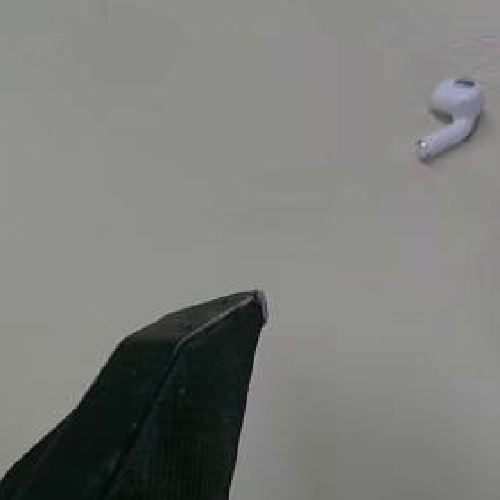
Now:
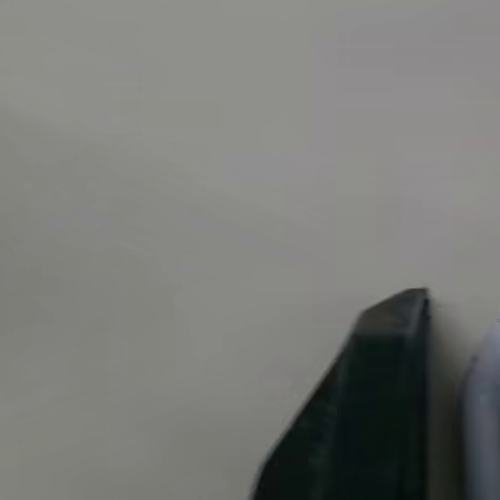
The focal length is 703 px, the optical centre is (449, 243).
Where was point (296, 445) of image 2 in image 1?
on the gripper
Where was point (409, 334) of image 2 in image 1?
on the gripper
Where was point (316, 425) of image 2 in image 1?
on the gripper
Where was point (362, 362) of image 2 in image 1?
on the gripper
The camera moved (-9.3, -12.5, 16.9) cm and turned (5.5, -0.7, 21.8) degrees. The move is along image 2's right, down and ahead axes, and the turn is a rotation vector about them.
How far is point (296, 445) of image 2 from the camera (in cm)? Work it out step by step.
Match in image 1: it moves with the camera, so can't triangulate
Depth ≈ 6.8 cm
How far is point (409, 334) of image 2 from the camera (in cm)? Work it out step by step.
Match in image 1: it moves with the camera, so can't triangulate
Depth ≈ 7.5 cm
